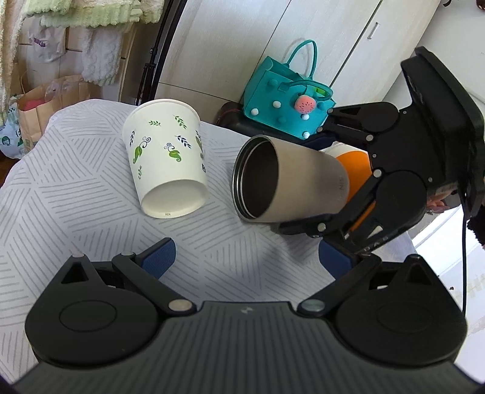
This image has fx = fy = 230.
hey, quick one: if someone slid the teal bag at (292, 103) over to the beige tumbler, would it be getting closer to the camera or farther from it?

Closer

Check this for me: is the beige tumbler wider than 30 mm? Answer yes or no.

Yes

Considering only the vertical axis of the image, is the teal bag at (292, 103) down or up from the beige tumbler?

Up

